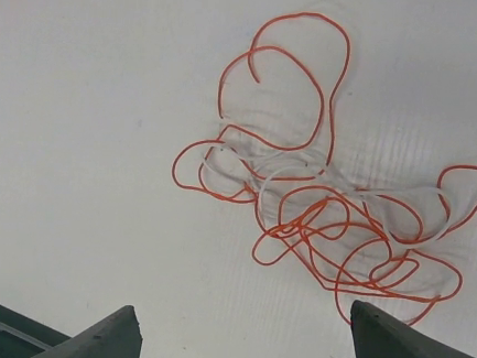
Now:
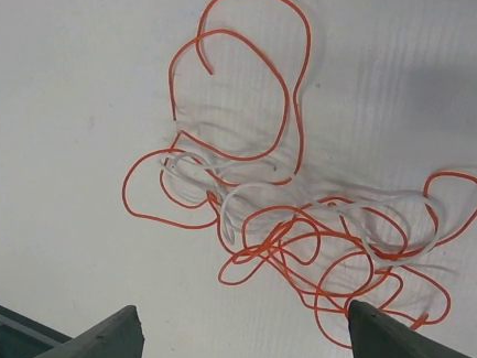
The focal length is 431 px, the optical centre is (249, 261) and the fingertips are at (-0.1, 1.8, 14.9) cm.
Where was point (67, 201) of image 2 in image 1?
[104, 193]
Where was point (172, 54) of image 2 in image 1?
[224, 66]
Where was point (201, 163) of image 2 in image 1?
[241, 156]
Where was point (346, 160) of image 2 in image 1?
[370, 157]
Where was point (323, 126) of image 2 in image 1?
[352, 128]
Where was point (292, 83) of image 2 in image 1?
[328, 92]
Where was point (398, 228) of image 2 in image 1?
[415, 215]
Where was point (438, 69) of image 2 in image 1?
[453, 80]
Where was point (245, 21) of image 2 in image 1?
[293, 40]
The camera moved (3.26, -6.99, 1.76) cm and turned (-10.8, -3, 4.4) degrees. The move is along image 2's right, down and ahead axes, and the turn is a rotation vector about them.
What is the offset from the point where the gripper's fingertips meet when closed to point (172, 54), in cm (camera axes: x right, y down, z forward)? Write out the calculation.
In image 1: (224, 66)
Lens distortion: small
Without the rotation = (224, 66) rotated by (10.8, 3, -4.4) degrees = (225, -40)
Disparity in y = -40 − 54 = -94 px
Pixels from centre = -40 − 261 = -301 px
Depth = (focal length × move down − pixels from centre × move ahead) ÷ disparity = (431 × (-6.99) − (-301) × 1.76) ÷ (-94) = (-3012.69 − (-529.76)) ÷ (-94) = -2482.93 ÷ (-94) = 26.4 cm
Right of the camera = (x − centre x) × depth ÷ focal length = (172 − 249) × 26.4 ÷ 431 = -4.7 cm
Down from the camera = (y − centre y) × depth ÷ focal length = (54 − 261) × 26.4 ÷ 431 = -12.7 cm
From the fingertips = (right, down, depth) − fingertips = (-4.7, -12.7, 26.4) − (-0.1, 1.8, 14.9) = (-4.6, -14.5, 11.5) cm
Between the fingers? no
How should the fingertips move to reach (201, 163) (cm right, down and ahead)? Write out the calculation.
In image 1: (241, 156)
Lens distortion: small
Without the rotation = (241, 156) rotated by (10.8, 3, -4.4) degrees = (252, 65)
Disparity in y = 65 − 163 = -98 px
Pixels from centre = 65 − 261 = -196 px
Depth = (focal length × move down − pixels from centre × move ahead) ÷ disparity = (431 × (-6.99) − (-196) × 1.76) ÷ (-98) = (-3012.69 − (-344.96)) ÷ (-98) = -2667.73 ÷ (-98) = 27.2 cm
Right of the camera = (x − centre x) × depth ÷ focal length = (201 − 249) × 27.2 ÷ 431 = -3.0 cm
Down from the camera = (y − centre y) × depth ÷ focal length = (163 − 261) × 27.2 ÷ 431 = -6.2 cm
From the fingertips = (right, down, depth) − fingertips = (-3.0, -6.2, 27.2) − (-0.1, 1.8, 14.9) = (-2.9, -8.0, 12.3) cm
Between the fingers? no
